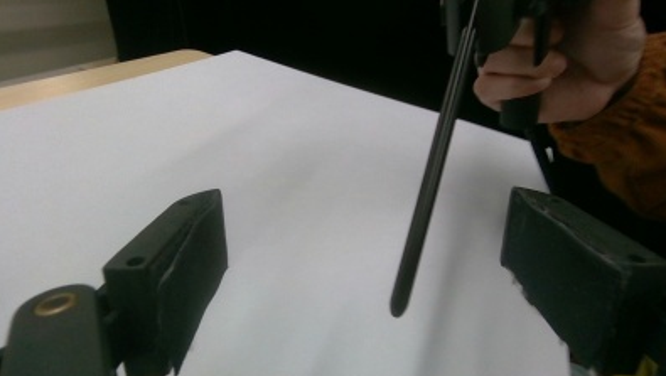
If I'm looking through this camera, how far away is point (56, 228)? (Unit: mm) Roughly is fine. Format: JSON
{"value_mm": 233}
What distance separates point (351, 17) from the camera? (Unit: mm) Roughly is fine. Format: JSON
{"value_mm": 1000}
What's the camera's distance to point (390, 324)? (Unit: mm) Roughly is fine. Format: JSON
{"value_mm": 218}
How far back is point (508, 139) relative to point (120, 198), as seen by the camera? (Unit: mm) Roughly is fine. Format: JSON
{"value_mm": 216}
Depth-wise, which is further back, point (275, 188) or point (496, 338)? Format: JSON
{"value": "point (275, 188)"}
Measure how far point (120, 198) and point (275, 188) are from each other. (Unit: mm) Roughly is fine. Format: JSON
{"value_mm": 116}
